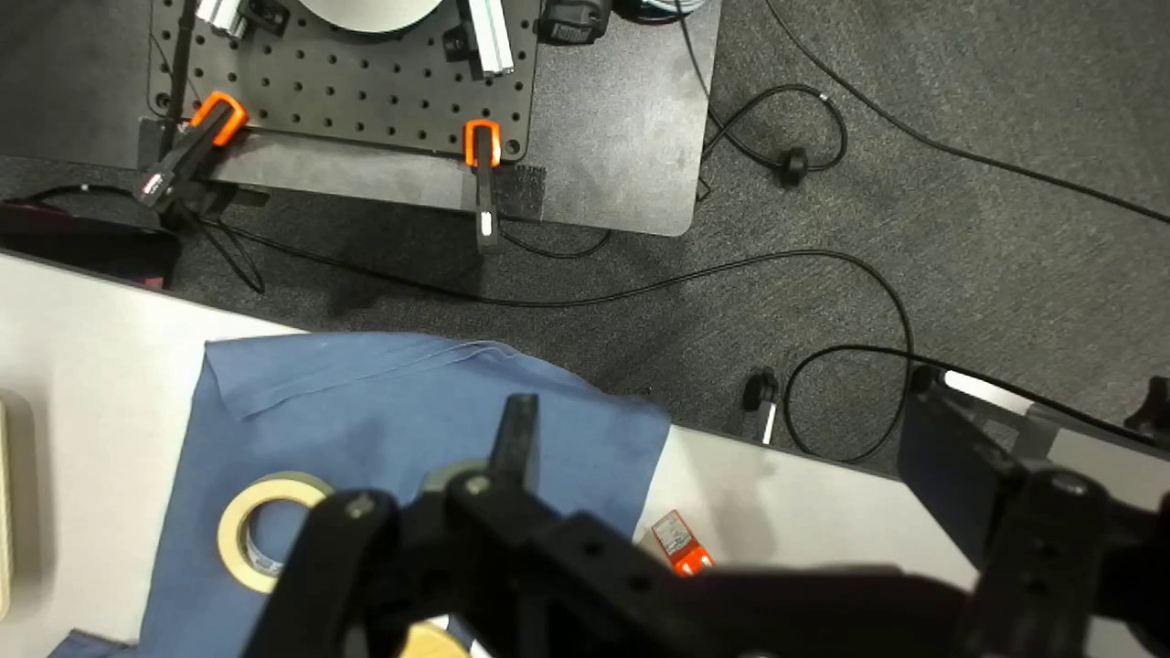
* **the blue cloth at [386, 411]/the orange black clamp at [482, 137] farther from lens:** The blue cloth
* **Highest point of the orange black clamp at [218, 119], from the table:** 7.3 cm
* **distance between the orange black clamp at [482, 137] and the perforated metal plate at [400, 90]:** 7.8 cm
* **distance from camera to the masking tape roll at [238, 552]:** 63.5 cm
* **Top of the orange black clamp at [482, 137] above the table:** 4.9 cm
